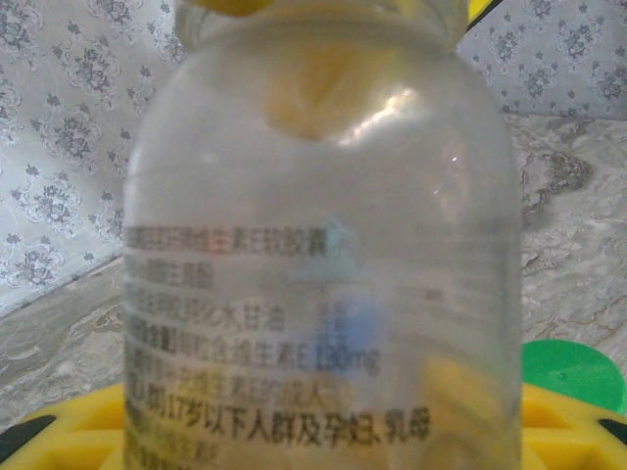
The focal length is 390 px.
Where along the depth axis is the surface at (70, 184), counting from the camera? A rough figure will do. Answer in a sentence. Looking through the camera, the surface at (70, 184) is about 49 cm away.
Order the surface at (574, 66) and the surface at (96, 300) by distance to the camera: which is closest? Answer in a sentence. Comparing the surface at (574, 66) and the surface at (96, 300), the smaller distance from the camera belongs to the surface at (96, 300).
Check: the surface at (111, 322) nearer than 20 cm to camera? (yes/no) No.
